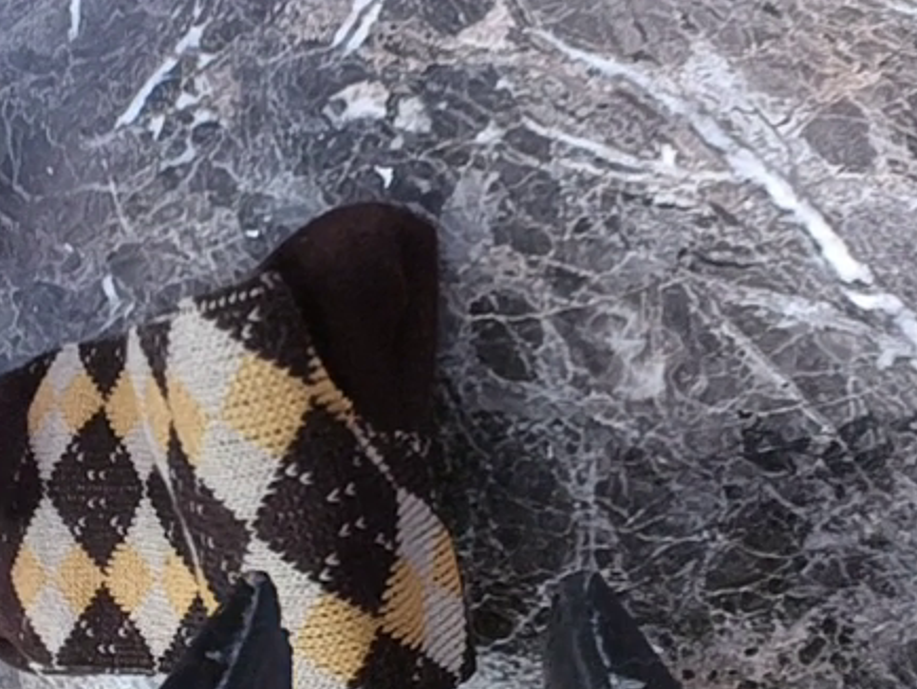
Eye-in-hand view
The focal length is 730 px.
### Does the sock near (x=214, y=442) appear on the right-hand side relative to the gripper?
no

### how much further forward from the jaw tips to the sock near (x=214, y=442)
Something like 0.030 m.

